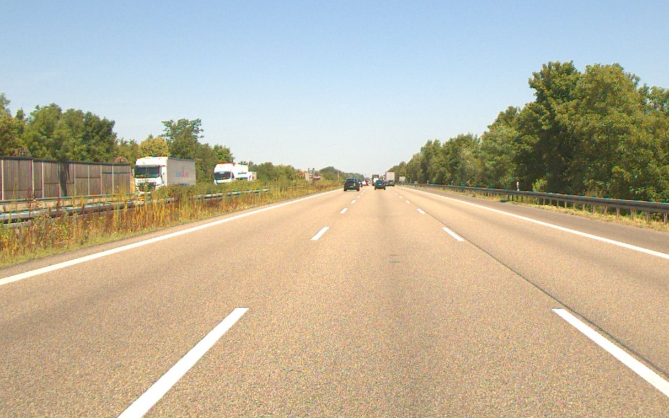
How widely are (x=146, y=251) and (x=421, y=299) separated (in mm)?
9584

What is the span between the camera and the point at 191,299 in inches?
451

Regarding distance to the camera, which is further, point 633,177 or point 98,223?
point 633,177

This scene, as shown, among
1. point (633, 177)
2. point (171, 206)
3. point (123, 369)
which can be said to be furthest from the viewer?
point (633, 177)

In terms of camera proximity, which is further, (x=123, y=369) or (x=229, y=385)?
(x=123, y=369)

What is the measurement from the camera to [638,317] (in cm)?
989

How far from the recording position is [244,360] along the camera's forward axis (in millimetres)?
7676

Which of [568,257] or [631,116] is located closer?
[568,257]

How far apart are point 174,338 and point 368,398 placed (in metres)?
3.01

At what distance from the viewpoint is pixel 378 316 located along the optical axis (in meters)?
9.94

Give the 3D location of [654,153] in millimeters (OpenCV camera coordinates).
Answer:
(16171, -2656, 43873)

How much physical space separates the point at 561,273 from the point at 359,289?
13.2 ft

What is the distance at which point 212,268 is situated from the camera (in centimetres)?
1535

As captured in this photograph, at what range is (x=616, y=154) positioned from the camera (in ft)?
165

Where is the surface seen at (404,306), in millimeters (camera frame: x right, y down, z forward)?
(841, 1115, 10704)

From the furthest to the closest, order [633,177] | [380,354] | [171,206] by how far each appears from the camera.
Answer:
[633,177], [171,206], [380,354]

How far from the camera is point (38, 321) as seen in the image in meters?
9.91

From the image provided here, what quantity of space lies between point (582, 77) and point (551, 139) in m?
7.67

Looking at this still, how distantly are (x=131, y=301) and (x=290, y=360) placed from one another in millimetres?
4211

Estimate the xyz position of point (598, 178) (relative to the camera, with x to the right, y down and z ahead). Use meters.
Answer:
(15.42, -1.69, 51.03)

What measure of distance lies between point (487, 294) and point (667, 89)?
4567 cm

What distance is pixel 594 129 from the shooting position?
49.9 meters

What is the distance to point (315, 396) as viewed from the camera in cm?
632
